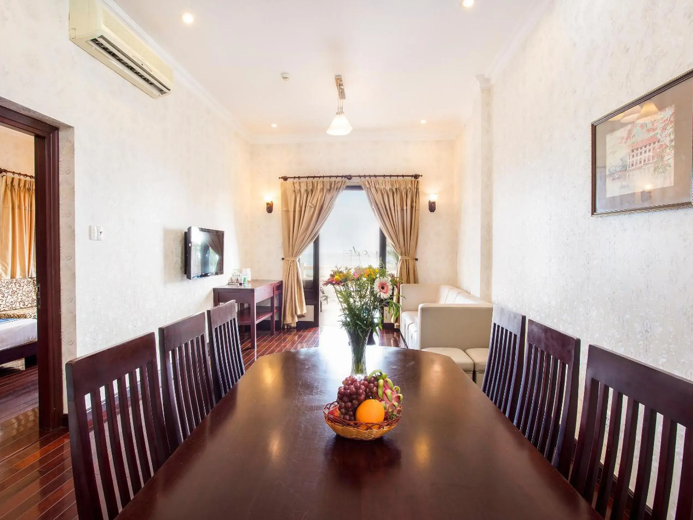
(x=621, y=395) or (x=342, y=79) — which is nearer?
(x=621, y=395)

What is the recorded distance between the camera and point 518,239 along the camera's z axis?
10.7 feet

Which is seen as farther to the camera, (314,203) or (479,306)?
(314,203)

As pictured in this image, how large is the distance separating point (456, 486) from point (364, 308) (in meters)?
0.66

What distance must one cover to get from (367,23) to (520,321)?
258 centimetres

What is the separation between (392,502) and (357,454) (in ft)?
0.67

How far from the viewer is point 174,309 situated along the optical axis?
150 inches

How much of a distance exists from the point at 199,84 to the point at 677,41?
396 cm

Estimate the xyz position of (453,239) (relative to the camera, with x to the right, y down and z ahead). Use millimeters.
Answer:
(1594, -300, 5846)

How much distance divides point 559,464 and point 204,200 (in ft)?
13.8

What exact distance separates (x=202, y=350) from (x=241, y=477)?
82cm

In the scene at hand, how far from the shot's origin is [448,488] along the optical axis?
882 mm

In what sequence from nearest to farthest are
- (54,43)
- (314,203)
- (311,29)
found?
1. (54,43)
2. (311,29)
3. (314,203)

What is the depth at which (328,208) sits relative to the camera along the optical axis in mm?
5885

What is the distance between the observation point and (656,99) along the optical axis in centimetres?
167

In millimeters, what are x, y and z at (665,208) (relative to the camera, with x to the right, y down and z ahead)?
(1295, -208, 1619)

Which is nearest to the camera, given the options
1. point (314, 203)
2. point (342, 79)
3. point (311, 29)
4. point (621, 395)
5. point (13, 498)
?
point (621, 395)

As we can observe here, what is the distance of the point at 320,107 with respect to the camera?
4766 millimetres

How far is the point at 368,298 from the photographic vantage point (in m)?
1.45

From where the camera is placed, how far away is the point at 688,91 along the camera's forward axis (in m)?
1.51

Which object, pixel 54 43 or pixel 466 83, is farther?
pixel 466 83

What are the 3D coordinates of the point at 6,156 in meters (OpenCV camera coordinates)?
(-4.39, -1.33, 4.85)

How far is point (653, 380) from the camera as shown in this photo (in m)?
0.88
